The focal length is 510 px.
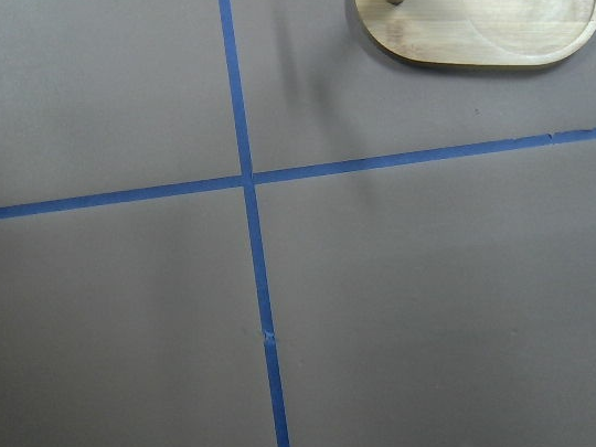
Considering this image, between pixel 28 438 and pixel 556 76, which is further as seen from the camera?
pixel 556 76

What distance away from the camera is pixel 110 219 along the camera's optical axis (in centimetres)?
42.8

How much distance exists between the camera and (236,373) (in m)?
0.42

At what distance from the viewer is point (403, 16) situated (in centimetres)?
44.6

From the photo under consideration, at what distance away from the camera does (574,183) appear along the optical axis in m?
0.44

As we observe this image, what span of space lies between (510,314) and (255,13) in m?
0.34

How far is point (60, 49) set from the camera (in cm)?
44.1

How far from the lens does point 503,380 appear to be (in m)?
0.43

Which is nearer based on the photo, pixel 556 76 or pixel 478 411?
pixel 478 411

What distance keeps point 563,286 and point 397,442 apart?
0.19 m

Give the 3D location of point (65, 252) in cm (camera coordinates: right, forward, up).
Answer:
(-19.3, 42.4, -2.4)

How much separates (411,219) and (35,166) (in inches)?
12.60

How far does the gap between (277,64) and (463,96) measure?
0.533ft

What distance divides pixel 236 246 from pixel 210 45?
0.575ft

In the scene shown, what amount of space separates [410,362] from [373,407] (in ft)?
0.16

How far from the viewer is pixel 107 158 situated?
433mm

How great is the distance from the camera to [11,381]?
0.41 metres

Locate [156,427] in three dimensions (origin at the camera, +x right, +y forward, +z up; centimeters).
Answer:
(-11.5, 41.2, -16.6)

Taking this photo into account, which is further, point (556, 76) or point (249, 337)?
point (556, 76)

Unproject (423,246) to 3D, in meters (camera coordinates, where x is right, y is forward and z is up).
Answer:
(0.105, 0.434, -0.020)

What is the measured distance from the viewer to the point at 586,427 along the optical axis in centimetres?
42.4
